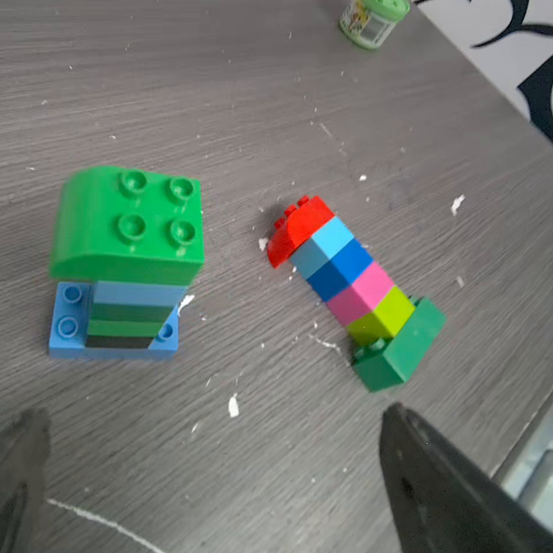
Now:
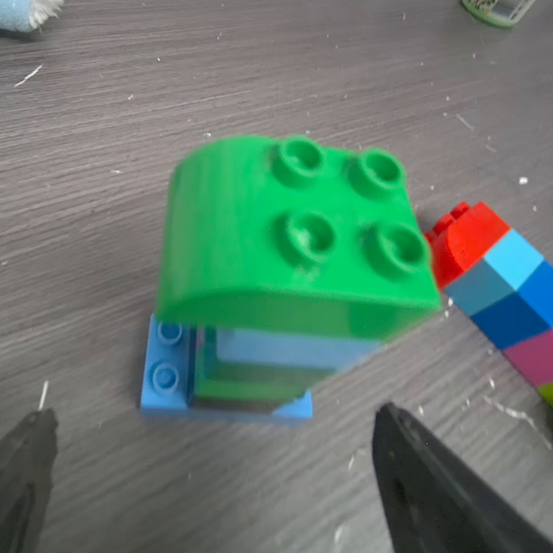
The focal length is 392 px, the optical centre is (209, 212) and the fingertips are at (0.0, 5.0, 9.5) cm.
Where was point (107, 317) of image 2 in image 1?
[23, 286]
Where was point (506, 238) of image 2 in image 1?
[329, 223]
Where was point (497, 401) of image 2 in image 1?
[317, 337]
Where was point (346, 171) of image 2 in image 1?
[162, 188]
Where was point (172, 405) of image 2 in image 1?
[73, 346]
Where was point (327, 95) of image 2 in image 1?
[217, 104]
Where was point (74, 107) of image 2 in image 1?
out of view
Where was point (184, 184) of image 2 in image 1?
[66, 197]
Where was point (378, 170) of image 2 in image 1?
[181, 188]
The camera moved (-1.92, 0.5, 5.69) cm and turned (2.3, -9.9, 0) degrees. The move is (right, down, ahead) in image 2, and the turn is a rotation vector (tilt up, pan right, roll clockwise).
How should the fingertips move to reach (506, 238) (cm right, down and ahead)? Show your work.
Same point in image 1: (329, 223)
Lens distortion: small
Without the rotation = (329, 223) rotated by (-2.3, 9.9, 0) degrees = (408, 240)
Disparity in x = 408 - 506 = -98 px
Pixels from centre = 408 - 209 = 199 px
Depth = (focal length · move right - pixels from centre · move ahead) / disparity = (392 · (-1.92) - 199 · 5.69) / (-98) = (-752.64 - 1132.31) / (-98) = -1884.95 / (-98) = 19.2 cm
Right of the camera = (x - centre x) · depth / focal length = (506 - 209) · 19.2 / 392 = 14.5 cm
Down from the camera = (y - centre y) · depth / focal length = (238 - 212) · 19.2 / 392 = 1.3 cm
Offset = (right, down, depth) - fingertips = (14.5, 1.3, 19.2) - (0.0, 5.0, 9.5) = (14.5, -3.7, 9.7) cm
Between the fingers? no
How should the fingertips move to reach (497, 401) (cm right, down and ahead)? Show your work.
Same point in image 1: (317, 337)
Lens distortion: small
Without the rotation = (317, 337) rotated by (-2.3, 9.9, 0) degrees = (397, 364)
Disparity in x = 397 - 497 = -100 px
Pixels from centre = 397 - 209 = 188 px
Depth = (focal length · move right - pixels from centre · move ahead) / disparity = (392 · (-1.92) - 188 · 5.69) / (-100) = (-752.64 - 1069.72) / (-100) = -1822.36 / (-100) = 18.2 cm
Right of the camera ≈ 13.4 cm
Down from the camera ≈ 8.3 cm
Offset = (right, down, depth) - fingertips = (13.4, 8.3, 18.2) - (0.0, 5.0, 9.5) = (13.4, 3.3, 8.7) cm
Between the fingers? no
